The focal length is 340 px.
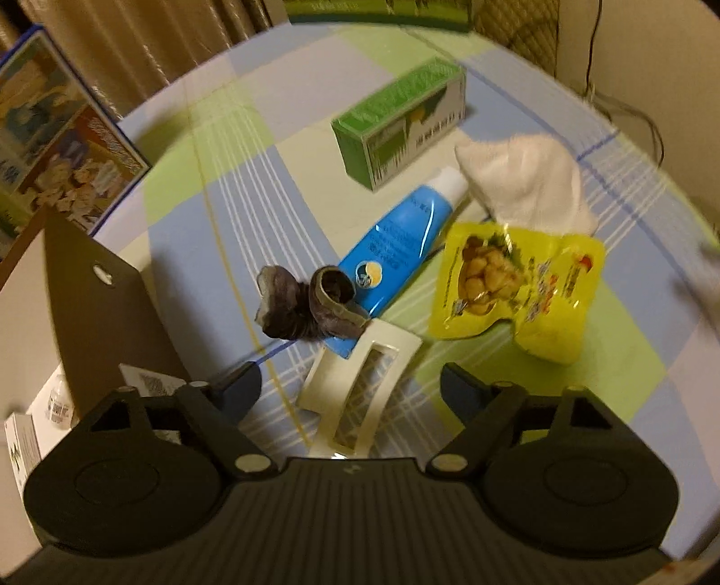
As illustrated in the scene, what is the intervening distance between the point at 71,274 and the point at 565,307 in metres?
0.294

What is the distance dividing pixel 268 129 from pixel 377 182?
0.456 ft

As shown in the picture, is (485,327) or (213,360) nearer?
(485,327)

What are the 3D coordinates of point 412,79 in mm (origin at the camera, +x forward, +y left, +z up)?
(209, -44, 149)

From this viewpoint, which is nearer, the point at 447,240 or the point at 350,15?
the point at 447,240

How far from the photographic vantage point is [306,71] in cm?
32.8

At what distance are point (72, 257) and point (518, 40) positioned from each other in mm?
835

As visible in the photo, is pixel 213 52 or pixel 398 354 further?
pixel 213 52

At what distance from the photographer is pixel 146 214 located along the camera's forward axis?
0.929 feet

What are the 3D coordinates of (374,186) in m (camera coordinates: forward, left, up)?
(0.237, -0.016, 0.072)

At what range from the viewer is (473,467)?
5.8 centimetres

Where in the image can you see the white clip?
(360, 401)

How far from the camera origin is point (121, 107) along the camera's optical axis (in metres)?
0.979

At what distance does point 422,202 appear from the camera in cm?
20.3

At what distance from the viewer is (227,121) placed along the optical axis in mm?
315

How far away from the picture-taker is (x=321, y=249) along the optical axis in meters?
0.232

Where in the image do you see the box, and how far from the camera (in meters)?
(104, 315), 0.154 meters

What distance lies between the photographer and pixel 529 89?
0.263 m

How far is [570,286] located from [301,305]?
0.160m
